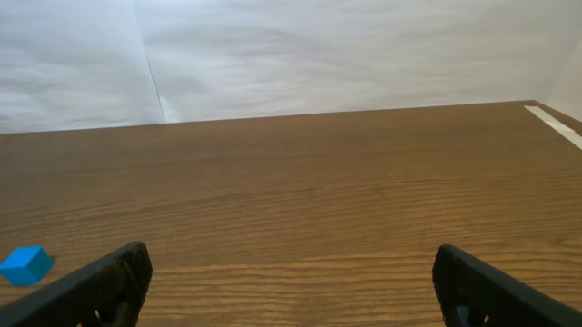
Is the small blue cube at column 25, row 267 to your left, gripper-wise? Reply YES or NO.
YES
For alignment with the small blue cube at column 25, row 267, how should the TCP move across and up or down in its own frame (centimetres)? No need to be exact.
Go 26cm left and 15cm down.
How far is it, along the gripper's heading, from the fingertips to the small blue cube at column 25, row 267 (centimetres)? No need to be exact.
Close to 13cm.
